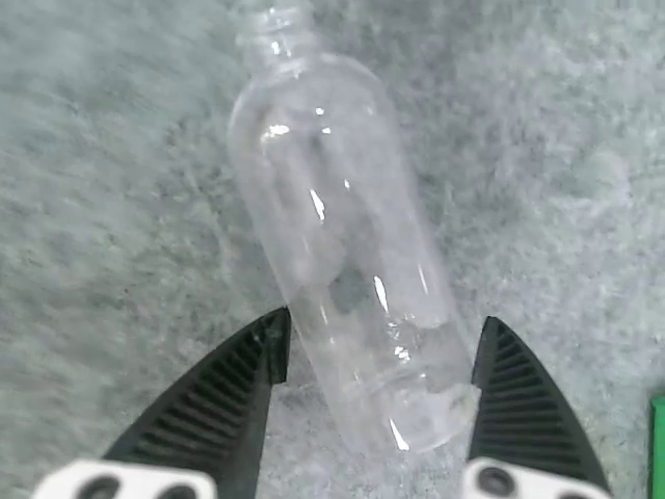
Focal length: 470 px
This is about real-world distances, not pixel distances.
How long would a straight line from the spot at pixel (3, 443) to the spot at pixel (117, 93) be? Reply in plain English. Measured point to point, the spot at pixel (3, 443) and the spot at pixel (117, 93) are 4.0 inches apart.
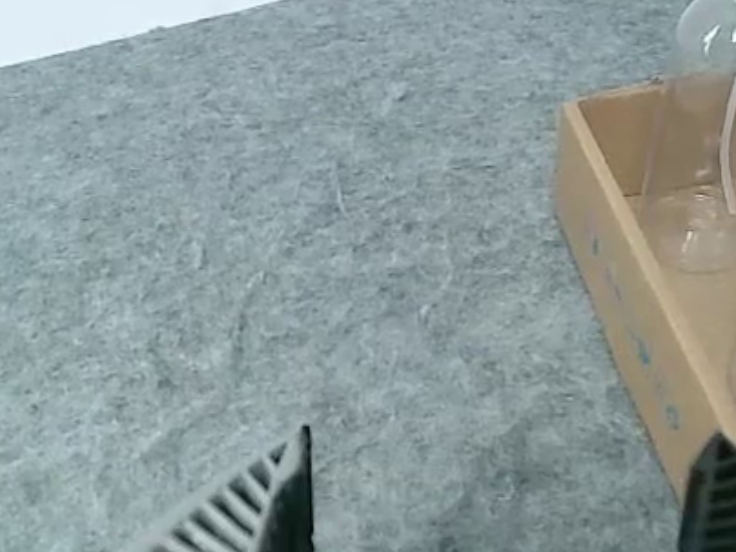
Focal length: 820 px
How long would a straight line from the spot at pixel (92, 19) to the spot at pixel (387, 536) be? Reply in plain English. Measured point to point, the spot at pixel (92, 19) and the spot at pixel (387, 536) are 13.8 inches apart.
